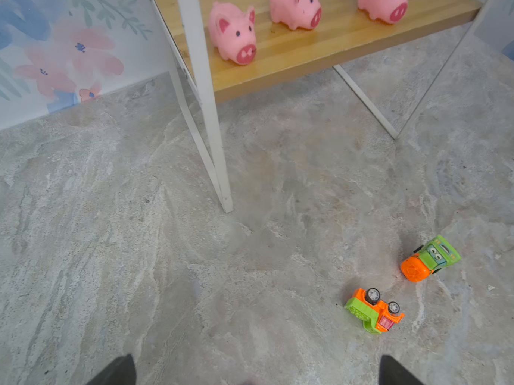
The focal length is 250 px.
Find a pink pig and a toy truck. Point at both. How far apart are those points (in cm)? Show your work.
Pink pig: at (301, 13), depth ≈ 20.8 cm
Toy truck: at (377, 313), depth ≈ 25.4 cm
Difference in the image plane ≈ 26.3 cm
Depth difference = 25.4 - 20.8 = 4.6 cm
Total distance = √(difference in the image plane² + depth difference²) = √(26.3² + 4.6²) = 26.7 cm
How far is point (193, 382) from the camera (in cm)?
25.2
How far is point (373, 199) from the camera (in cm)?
34.1
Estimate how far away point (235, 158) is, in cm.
37.1
